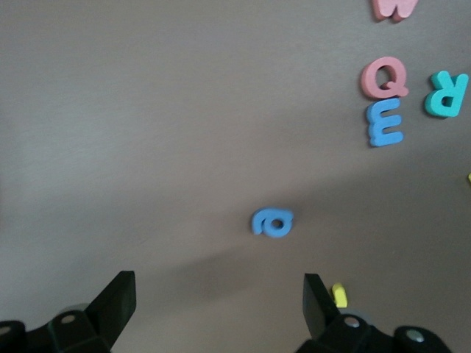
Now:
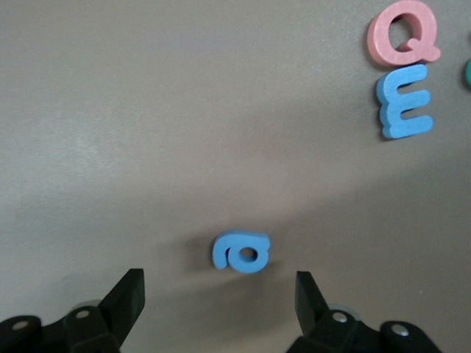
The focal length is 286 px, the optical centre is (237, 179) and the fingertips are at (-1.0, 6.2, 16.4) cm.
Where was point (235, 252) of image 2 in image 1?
[268, 223]
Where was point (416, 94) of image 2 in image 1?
[392, 117]
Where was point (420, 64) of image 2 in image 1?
[395, 98]
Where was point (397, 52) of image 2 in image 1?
[380, 90]
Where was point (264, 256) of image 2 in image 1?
[289, 224]
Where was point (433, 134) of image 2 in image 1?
[403, 144]
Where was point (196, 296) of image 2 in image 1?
[237, 255]
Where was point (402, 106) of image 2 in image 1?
[383, 125]
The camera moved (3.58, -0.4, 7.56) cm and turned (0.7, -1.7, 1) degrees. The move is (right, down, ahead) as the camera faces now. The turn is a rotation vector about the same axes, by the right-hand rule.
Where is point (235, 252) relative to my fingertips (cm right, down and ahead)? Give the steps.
Same point in image 1: (268, 223)
Lens distortion: small
Without the rotation = (268, 223) rotated by (-0.7, 1.7, -1) degrees = (277, 226)
Disparity in x = 277 − 235 = 42 px
Pixels from centre = 277 − 237 = 40 px
Depth = (focal length × move right − pixels from centre × move ahead) ÷ disparity = (286 × 3.58 − 40 × 7.56) ÷ 42 = (1023.88 − 302.4) ÷ 42 = 721.48 ÷ 42 = 17.2 cm
Right of the camera = (x − centre x) × depth ÷ focal length = (235 − 237) × 17.2 ÷ 286 = -0.1 cm
Down from the camera = (y − centre y) × depth ÷ focal length = (252 − 179) × 17.2 ÷ 286 = 4.4 cm
From the fingertips = (right, down, depth) − fingertips = (-0.1, 4.4, 17.2) − (-1.0, 6.2, 16.4) = (0.9, -1.8, 0.8) cm
Would closing now pinch that exact spot? maybe
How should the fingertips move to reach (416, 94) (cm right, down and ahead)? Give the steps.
Same point in image 1: (392, 117)
Lens distortion: small
Without the rotation = (392, 117) rotated by (-0.7, 1.7, -1) degrees = (402, 117)
Disparity in y = 117 − 94 = 23 px
Pixels from centre = 117 − 179 = -62 px
Depth = (focal length × move down − pixels from centre × move ahead) ÷ disparity = (286 × (-0.4) − (-62) × 7.56) ÷ 23 = (-114.4 − (-468.72)) ÷ 23 = 354.32 ÷ 23 = 15.4 cm
Right of the camera ≈ 9.8 cm
Down from the camera ≈ -4.6 cm
From the fingertips = (right, down, depth) − fingertips = (9.8, -4.6, 15.4) − (-1.0, 6.2, 16.4) = (10.8, -10.8, -1.0) cm
Would closing now pinch that exact spot? no
